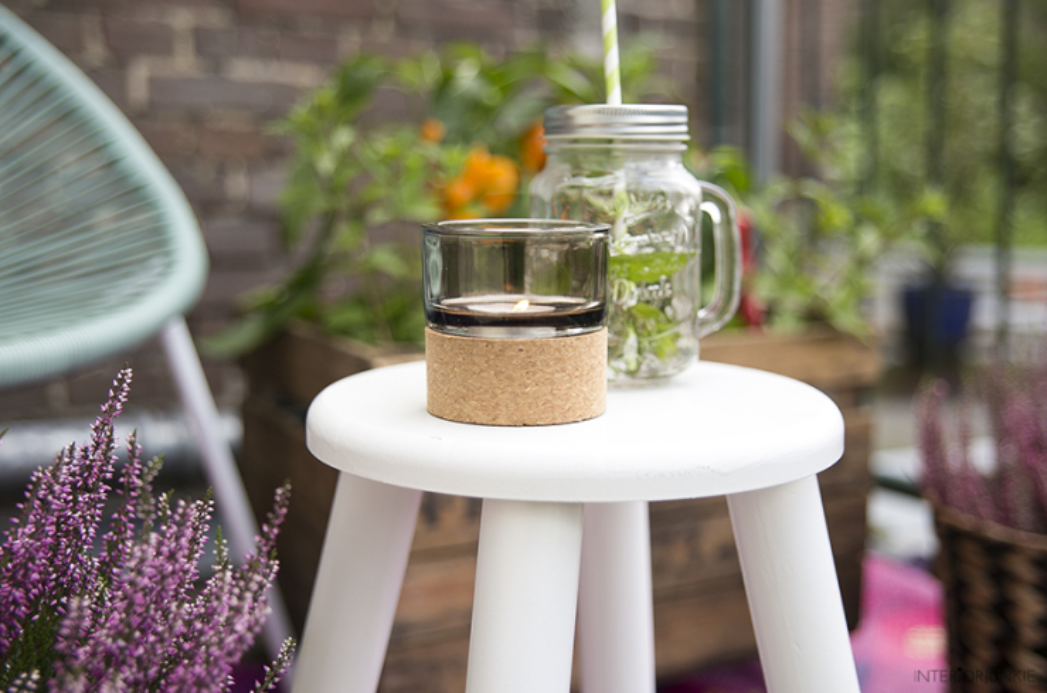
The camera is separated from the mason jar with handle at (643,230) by 748 millimetres.
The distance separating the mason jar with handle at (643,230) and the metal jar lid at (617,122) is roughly 60 millimetres.
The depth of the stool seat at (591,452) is 619 millimetres.
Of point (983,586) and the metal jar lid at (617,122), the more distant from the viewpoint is point (983,586).
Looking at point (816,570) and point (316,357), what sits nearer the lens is point (816,570).
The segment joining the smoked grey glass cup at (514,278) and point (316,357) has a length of 427 millimetres.
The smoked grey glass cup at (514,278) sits 674 millimetres from the camera.
